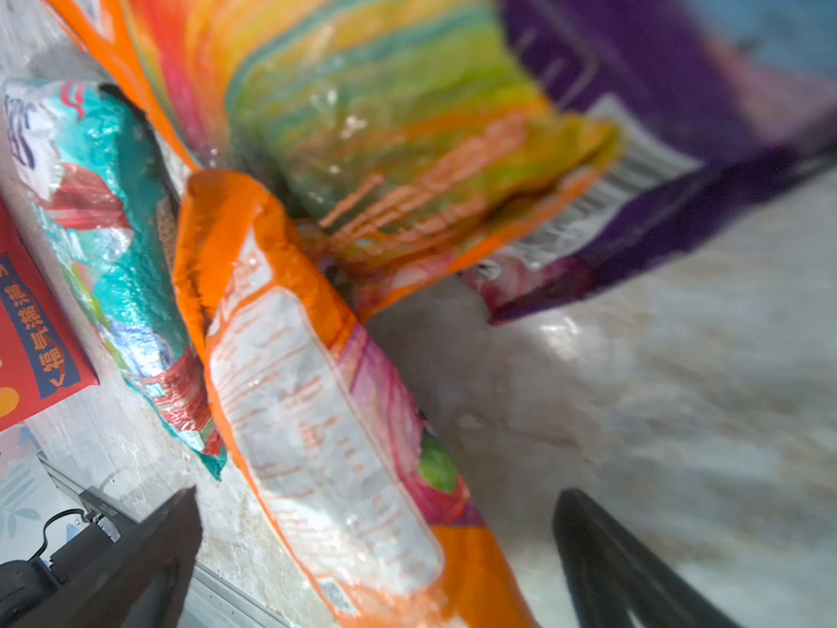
Q1. How much do the fingers need to go left or right to get in line with the orange packet located at 346,465?
A1. 0.005 metres left

